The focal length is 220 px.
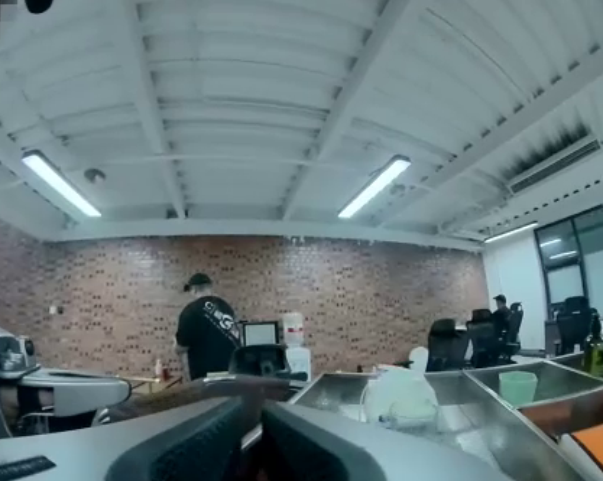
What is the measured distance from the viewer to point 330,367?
314.2 cm

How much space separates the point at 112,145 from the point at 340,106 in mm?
2531

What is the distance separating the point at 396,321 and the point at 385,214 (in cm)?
199.0

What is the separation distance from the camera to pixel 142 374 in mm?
2299

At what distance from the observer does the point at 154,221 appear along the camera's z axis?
316.8cm

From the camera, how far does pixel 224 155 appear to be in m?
2.34

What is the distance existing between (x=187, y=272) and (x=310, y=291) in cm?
202.0

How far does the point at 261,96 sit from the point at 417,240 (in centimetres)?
410.6

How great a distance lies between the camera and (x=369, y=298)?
378.9 cm

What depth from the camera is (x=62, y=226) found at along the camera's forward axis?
8.310 feet

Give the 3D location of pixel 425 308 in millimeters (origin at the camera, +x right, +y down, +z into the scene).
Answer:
(2591, 1266, 4189)

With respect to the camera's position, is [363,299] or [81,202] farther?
[363,299]

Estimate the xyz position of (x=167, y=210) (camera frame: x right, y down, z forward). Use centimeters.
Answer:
(-226.7, -61.4, 332.8)

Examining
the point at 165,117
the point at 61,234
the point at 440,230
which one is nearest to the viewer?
the point at 165,117

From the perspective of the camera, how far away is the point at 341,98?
1968mm

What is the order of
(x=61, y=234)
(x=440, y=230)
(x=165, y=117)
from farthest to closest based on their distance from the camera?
(x=440, y=230), (x=61, y=234), (x=165, y=117)

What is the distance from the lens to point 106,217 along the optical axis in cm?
288.8

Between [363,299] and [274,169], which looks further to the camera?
[363,299]

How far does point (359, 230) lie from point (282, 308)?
211.1 cm

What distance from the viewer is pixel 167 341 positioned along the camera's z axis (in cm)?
262.8

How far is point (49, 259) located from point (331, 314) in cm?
515.0

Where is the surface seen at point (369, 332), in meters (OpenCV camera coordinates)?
(1.231, 1.543, 3.566)

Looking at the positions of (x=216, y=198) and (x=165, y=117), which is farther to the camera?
(x=216, y=198)
